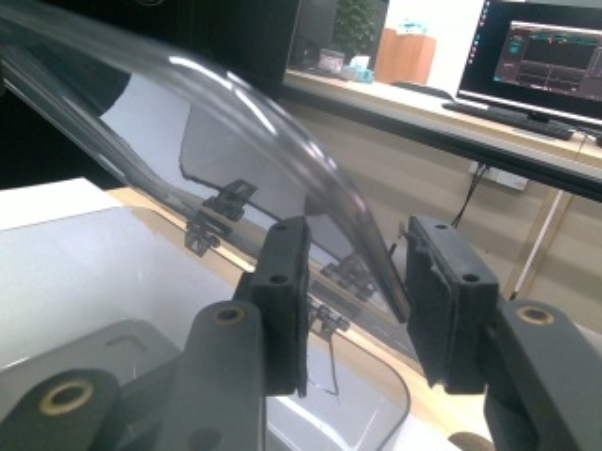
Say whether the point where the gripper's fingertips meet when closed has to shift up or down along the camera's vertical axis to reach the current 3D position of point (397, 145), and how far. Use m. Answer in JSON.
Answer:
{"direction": "up", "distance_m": 0.281}

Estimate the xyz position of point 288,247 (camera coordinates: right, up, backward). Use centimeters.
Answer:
(-0.3, -0.5, -8.8)

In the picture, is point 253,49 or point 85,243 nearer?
point 85,243

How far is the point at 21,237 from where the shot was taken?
25.0 centimetres

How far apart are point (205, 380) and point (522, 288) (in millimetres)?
1430

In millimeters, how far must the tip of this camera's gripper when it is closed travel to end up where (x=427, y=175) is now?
1311

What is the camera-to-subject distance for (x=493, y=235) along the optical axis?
1.268 m

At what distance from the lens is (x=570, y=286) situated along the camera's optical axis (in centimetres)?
118.4

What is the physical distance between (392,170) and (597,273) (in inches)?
27.40

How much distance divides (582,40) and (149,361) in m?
1.561

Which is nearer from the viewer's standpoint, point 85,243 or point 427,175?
point 85,243

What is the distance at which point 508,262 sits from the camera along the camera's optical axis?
1269 mm

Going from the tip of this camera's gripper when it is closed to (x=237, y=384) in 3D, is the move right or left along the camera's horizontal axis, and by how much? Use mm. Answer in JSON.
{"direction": "left", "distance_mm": 23}

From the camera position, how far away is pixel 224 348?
0.061 meters

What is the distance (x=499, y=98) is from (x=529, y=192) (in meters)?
0.485

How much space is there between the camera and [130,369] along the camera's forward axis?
0.943 feet

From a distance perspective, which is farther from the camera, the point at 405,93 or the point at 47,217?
the point at 405,93

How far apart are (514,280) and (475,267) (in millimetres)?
1379

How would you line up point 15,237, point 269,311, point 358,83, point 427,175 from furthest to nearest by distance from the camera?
point 358,83, point 427,175, point 15,237, point 269,311

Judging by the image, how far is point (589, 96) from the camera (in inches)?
50.31

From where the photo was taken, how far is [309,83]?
1.346 metres

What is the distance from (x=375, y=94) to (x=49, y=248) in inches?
50.39

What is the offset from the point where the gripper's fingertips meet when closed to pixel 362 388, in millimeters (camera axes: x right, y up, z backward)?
(16, -75, -90)

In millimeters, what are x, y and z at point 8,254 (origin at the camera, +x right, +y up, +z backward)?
(-171, -17, -247)

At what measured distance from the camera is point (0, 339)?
0.264 metres

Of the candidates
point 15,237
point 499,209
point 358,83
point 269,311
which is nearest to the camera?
point 269,311

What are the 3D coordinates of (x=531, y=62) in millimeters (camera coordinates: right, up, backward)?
(801, 567, -1371)
